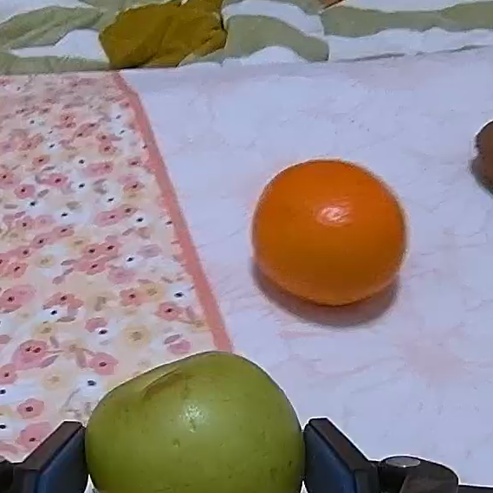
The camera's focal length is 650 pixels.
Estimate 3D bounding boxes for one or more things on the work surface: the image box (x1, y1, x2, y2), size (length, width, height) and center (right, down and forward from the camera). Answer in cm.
orange fruit: [252, 160, 406, 306], [5.4, 4.0, 4.1], [2.9, 0.0, 23.5] cm

